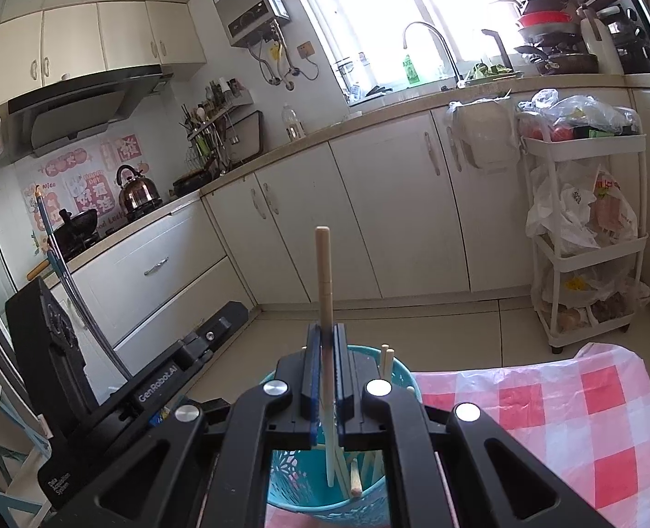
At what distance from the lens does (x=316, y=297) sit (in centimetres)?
132.8

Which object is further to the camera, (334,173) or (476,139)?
(334,173)

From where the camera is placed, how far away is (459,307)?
1.03 meters

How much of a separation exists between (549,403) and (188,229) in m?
1.39

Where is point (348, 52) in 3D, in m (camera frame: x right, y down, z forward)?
(0.124, -1.134, 1.210)

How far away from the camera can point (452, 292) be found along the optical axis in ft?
3.34

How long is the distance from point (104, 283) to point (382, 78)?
1.58 meters

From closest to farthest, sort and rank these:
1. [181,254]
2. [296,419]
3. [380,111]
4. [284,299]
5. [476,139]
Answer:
[296,419], [476,139], [380,111], [181,254], [284,299]

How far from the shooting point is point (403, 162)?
85.0 centimetres

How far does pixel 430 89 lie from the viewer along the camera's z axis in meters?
1.11

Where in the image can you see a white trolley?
[588, 250]

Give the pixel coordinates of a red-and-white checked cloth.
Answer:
[556,416]

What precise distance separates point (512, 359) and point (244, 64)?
1.95m

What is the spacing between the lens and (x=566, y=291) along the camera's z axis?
1.927 feet

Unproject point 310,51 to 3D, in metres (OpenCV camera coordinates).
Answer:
(-0.079, -1.143, 1.214)

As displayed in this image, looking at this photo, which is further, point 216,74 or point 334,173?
point 216,74

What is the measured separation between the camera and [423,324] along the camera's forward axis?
103.7 centimetres

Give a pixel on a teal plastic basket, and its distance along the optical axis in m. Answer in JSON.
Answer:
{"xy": [286, 490], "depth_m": 0.164}

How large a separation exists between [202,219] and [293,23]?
1.20m

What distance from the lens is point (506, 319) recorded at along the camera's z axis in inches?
33.77
